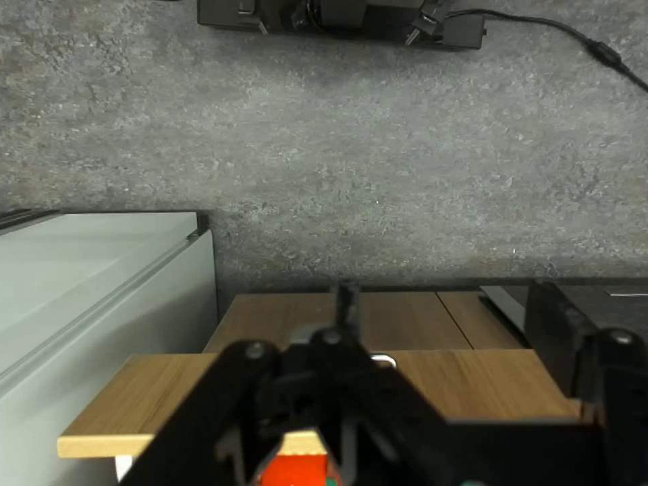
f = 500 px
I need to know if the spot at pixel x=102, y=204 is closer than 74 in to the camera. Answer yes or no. Yes.
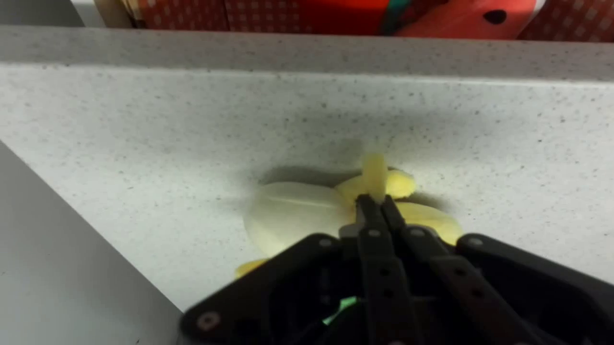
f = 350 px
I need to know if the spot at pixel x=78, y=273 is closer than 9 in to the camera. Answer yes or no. No.
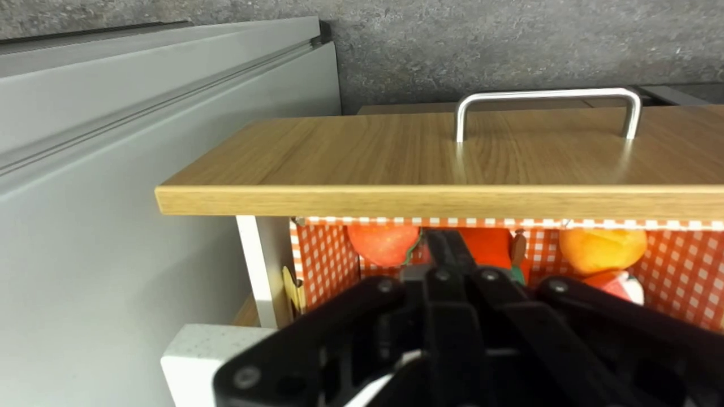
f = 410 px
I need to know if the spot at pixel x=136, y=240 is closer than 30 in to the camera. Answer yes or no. Yes.
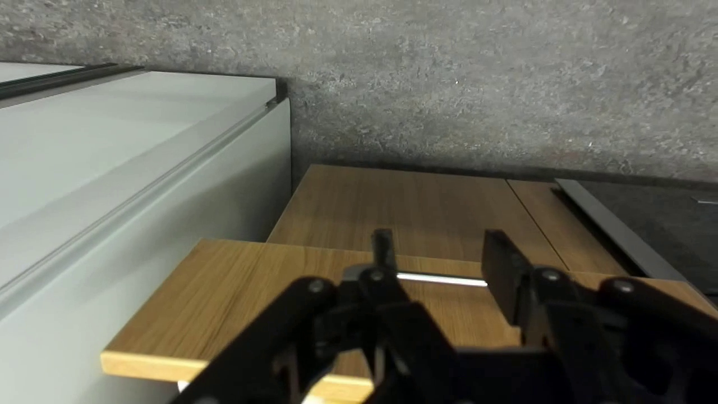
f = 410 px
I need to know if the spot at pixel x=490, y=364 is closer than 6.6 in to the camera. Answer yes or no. Yes.
